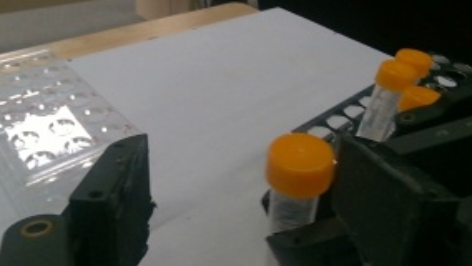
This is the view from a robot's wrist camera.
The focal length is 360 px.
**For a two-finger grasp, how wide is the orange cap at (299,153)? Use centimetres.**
2.0

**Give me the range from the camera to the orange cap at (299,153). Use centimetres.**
11.3

